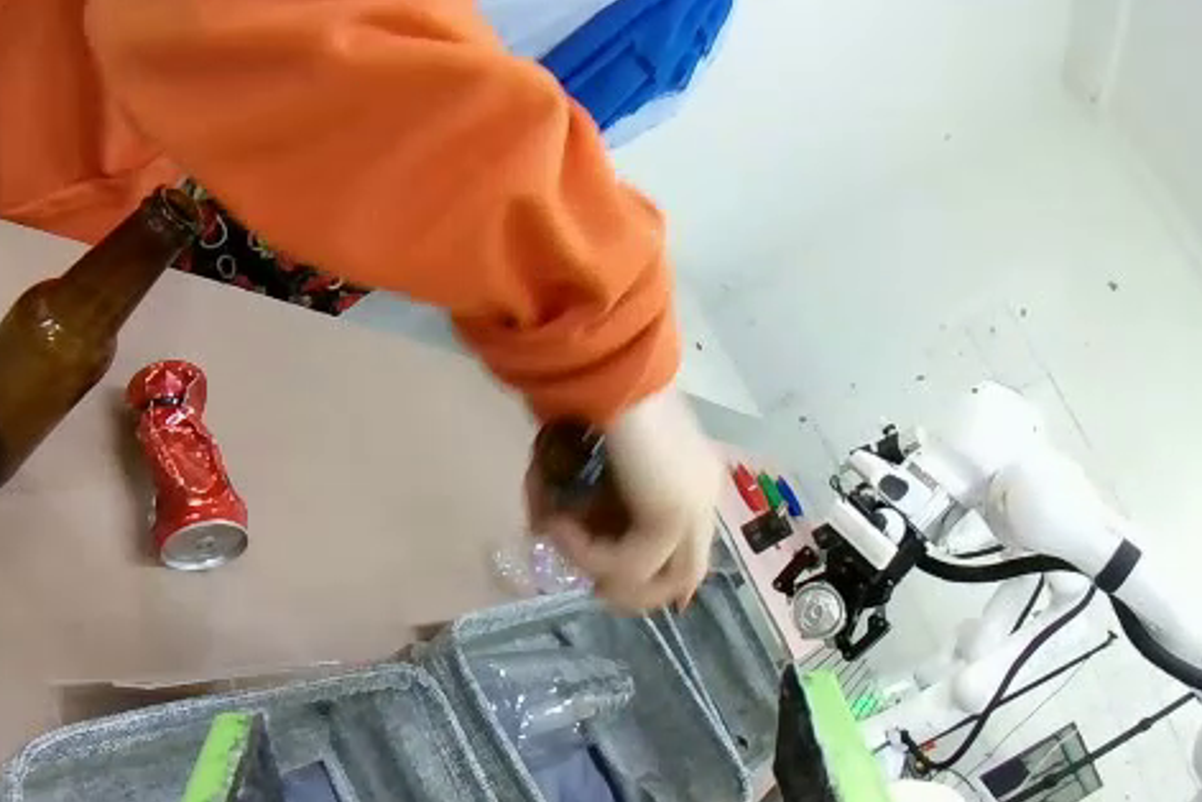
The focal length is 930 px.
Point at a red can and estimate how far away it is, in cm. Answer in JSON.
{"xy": [187, 494], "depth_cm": 49.6}
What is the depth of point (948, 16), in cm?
241.0
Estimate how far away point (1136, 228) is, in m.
2.90
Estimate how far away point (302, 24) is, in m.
0.28
